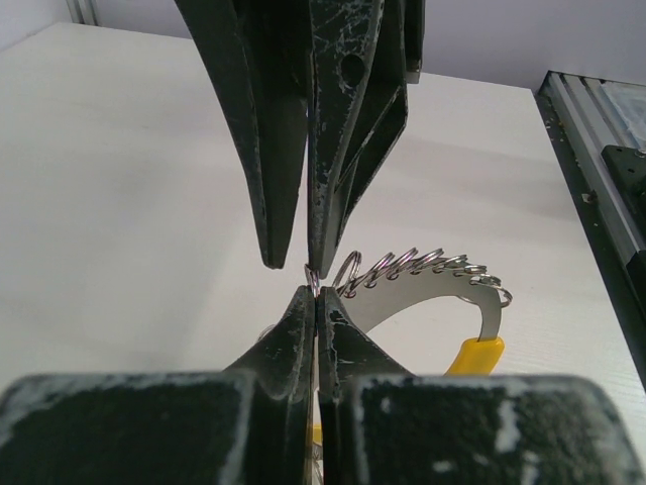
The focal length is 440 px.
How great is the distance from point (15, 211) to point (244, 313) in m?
0.22

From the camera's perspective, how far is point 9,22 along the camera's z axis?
57.2cm

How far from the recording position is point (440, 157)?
1.530 ft

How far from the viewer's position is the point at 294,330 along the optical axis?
102mm

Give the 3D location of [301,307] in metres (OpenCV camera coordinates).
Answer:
(-0.006, 0.018, 0.121)

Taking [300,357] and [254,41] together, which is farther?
[254,41]

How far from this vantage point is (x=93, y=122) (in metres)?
0.46

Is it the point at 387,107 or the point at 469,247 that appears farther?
the point at 469,247

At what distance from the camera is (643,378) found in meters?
0.30

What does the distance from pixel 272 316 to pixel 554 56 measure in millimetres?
592

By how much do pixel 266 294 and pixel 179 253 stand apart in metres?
0.08

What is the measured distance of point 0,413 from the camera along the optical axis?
1.27 inches

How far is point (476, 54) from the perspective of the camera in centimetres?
64.4

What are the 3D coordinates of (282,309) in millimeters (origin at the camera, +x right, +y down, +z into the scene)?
(-29, 47, 307)

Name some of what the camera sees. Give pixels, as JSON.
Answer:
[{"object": "keyring", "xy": [437, 287]}]

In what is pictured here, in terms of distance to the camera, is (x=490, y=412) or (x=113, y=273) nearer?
(x=490, y=412)

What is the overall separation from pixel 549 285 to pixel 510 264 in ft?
0.11

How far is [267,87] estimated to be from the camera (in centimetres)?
14.4
